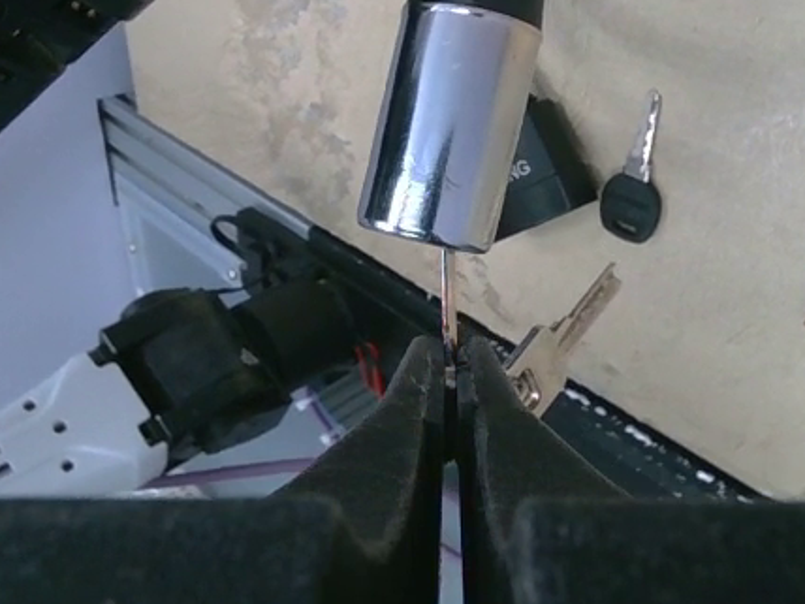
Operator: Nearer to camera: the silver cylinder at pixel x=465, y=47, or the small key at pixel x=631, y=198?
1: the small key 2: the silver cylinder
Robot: 2
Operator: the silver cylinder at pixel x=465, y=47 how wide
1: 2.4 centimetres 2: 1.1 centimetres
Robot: 1
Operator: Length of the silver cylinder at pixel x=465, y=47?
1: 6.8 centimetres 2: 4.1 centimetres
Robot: 2
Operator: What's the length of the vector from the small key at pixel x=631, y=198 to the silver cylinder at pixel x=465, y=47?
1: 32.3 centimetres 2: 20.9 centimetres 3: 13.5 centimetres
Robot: 2
